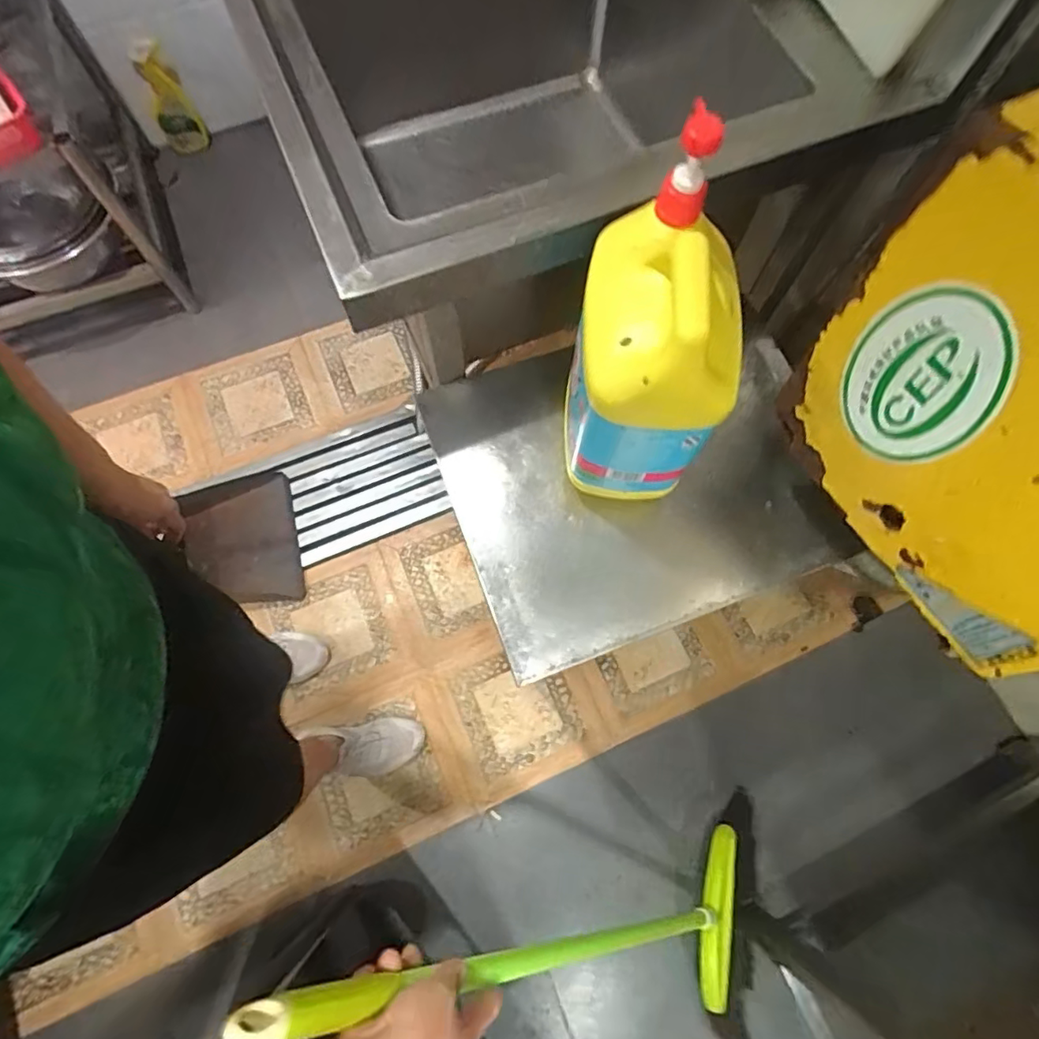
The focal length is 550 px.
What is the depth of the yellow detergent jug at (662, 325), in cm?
51.7
